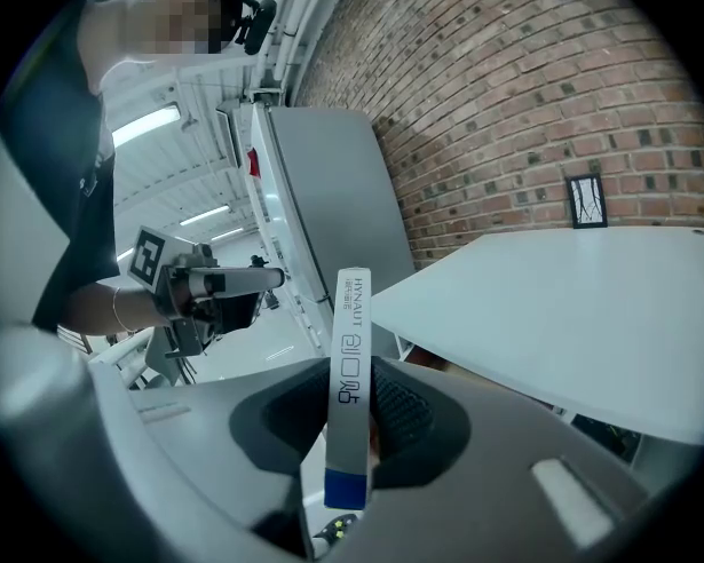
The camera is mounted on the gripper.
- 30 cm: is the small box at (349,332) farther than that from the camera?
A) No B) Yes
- A
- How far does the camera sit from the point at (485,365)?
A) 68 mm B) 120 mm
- B
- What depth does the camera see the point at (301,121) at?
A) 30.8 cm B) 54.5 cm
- B
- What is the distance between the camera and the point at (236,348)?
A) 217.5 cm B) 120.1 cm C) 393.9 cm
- A
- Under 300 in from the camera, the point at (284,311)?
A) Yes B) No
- A
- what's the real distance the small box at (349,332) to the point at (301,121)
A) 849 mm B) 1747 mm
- A
